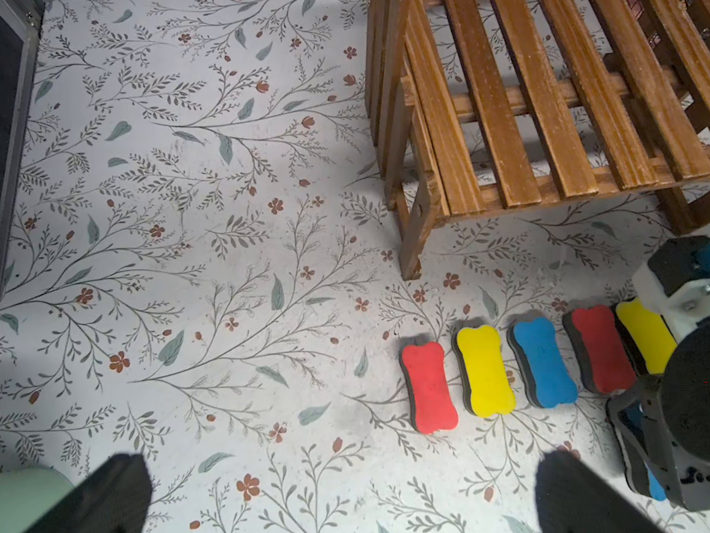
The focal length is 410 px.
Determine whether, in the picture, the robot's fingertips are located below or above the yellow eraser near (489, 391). below
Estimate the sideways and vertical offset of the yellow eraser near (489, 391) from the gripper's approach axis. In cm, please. right by 13.3 cm; down by 18.2 cm
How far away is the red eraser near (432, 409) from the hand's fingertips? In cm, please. roughly 28.3 cm
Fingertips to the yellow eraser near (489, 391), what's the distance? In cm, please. roughly 30.2 cm
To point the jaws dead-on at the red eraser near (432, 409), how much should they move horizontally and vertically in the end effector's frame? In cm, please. right by 8.3 cm; down by 19.3 cm
